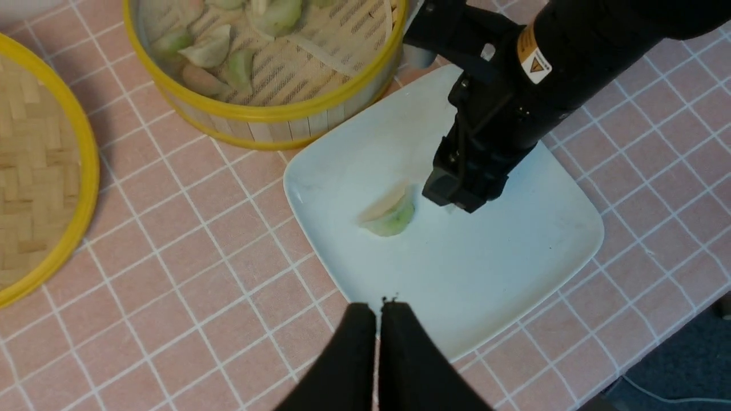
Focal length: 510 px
Query: what is distance of pixel 438,157 to the camera
Measure in centimeters. Roughly is fine.
Result: 36
Query: Estimate how far from the lens pixel 270,363 is. Measure in centimeters. Roughly is fine.
Result: 44
Query: What's the distance from my viewpoint to pixel 524,119 (centimeters)? Roughly is fine.
Result: 33
